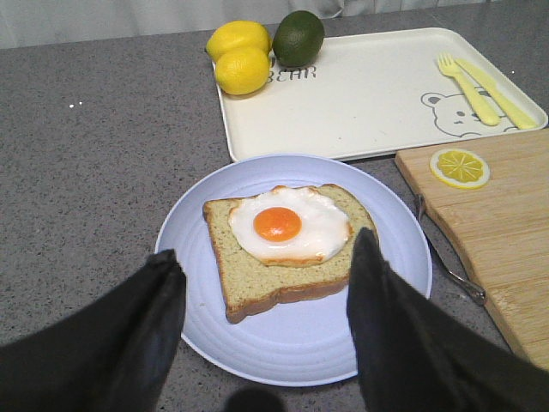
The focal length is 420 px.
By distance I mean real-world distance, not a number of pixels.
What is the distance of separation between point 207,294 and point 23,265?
0.171 meters

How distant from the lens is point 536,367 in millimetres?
69

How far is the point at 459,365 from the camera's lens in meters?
0.069

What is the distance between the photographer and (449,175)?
419mm

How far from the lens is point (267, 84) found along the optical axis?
22.59 inches

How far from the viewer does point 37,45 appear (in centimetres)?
66.2

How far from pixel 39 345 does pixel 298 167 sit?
36.5cm

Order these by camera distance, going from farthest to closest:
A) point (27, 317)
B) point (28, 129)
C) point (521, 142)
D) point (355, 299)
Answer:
point (28, 129) → point (521, 142) → point (27, 317) → point (355, 299)

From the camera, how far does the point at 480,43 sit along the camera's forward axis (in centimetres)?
65.6

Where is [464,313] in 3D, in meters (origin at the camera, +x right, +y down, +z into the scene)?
(0.150, 0.100, 0.335)

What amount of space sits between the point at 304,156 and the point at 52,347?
366 mm

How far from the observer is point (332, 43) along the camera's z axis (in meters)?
0.644

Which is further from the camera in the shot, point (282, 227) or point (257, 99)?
point (257, 99)

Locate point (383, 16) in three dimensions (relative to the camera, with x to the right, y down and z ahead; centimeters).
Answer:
(18.7, -29.2, 72.8)

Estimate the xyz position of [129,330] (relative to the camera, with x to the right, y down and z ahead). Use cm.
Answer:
(-2.7, 2.7, 7.8)

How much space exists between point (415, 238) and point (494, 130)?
0.730ft

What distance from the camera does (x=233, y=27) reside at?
0.564 meters

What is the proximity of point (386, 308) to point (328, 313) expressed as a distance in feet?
0.828

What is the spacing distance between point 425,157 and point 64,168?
0.388m

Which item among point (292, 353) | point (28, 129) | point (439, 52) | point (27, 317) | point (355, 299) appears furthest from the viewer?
point (439, 52)

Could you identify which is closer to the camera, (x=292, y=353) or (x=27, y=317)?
(x=292, y=353)

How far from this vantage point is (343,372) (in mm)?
288

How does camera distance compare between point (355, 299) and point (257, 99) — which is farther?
point (257, 99)
